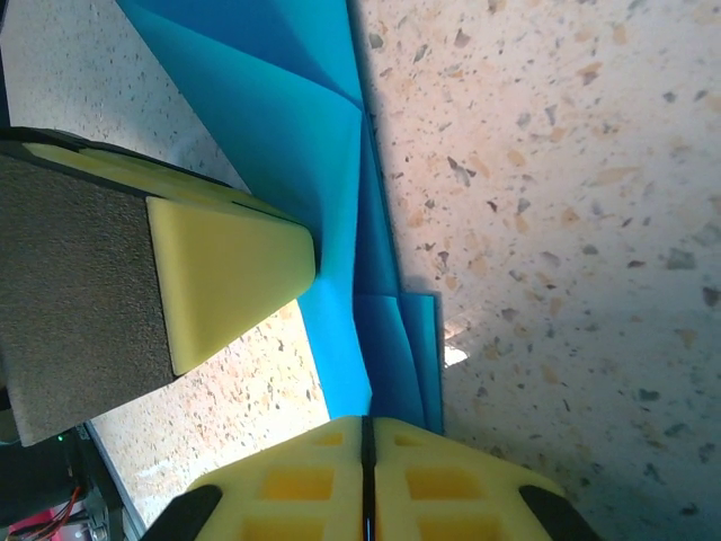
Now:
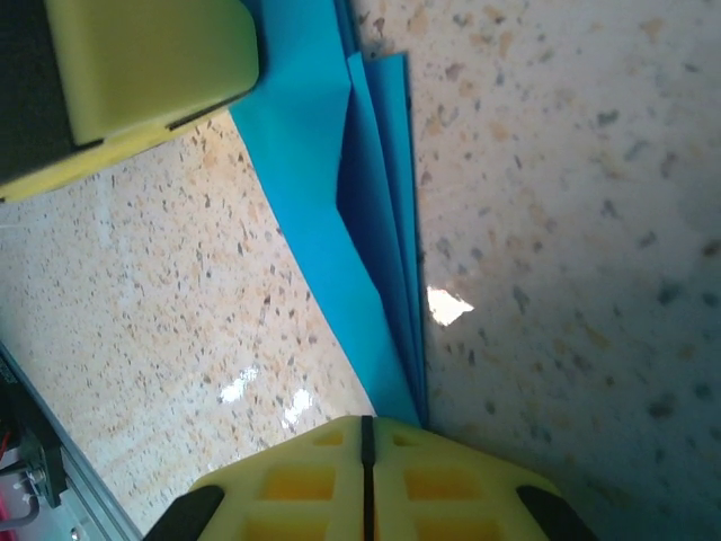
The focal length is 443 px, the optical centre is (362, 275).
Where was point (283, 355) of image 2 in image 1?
hidden
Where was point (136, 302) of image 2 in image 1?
[208, 408]
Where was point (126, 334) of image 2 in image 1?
[195, 430]
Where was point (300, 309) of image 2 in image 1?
hidden
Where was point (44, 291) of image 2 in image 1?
hidden
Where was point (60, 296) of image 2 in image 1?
hidden
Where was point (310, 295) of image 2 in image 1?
hidden
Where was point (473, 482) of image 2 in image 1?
on the gripper
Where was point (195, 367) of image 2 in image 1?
hidden
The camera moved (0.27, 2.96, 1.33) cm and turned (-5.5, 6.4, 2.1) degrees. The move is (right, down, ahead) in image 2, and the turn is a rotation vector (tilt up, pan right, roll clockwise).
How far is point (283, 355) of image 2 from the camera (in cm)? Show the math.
Match in image 1: hidden, so can't triangulate
Depth by eye ≈ 11.3 cm
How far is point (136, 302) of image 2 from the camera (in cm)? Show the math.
Match in image 1: (208, 408)
Lens distortion: small
Corrected for the turn = (208, 408) rotated by (5.5, -6.4, -2.1) degrees = (159, 374)
Disparity in y = 374 - 302 = 72 px
Pixels from centre = 374 - 275 = 99 px
Depth = (focal length · move down - pixels from centre · move ahead) / disparity = (443 · 2.96 - 99 · 1.33) / 72 = (1311.28 - 131.67) / 72 = 1179.61 / 72 = 16.4 cm
